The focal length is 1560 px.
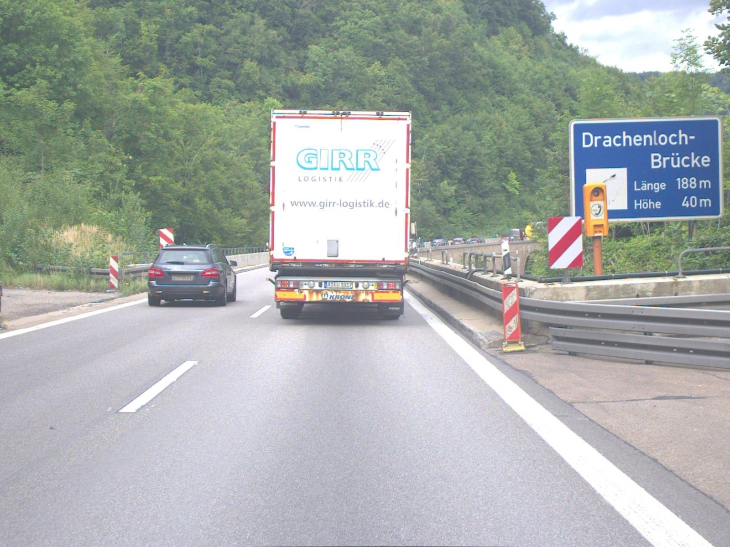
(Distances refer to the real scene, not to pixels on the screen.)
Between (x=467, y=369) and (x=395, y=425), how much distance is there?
585cm

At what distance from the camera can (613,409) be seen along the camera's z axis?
14.4 meters

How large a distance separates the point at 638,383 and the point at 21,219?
44173 millimetres

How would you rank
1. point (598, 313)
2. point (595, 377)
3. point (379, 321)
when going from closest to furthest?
1. point (595, 377)
2. point (598, 313)
3. point (379, 321)

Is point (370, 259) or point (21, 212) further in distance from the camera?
point (21, 212)

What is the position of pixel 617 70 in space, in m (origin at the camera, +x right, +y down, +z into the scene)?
(7.20, -5.74, 44.42)

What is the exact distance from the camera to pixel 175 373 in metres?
17.8

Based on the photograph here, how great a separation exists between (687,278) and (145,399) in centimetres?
1048

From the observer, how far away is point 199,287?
35516mm

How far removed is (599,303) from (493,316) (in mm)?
7729

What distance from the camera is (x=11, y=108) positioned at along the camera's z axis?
77550 mm

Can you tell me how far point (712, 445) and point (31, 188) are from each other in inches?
2247

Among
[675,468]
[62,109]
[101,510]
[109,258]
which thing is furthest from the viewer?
[62,109]

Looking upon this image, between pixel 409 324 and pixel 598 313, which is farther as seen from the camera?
pixel 409 324

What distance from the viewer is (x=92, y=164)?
2833 inches

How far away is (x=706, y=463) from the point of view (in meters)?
10.8

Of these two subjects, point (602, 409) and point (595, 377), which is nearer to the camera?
point (602, 409)

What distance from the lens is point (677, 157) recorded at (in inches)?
1204

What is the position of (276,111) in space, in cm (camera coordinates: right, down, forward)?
(-157, -283, 2754)

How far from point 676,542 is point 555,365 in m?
11.6

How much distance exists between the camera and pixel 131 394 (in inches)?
602

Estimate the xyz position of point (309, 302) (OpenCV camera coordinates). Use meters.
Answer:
(-1.08, 0.57, 30.17)

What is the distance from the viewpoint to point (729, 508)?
9030 millimetres
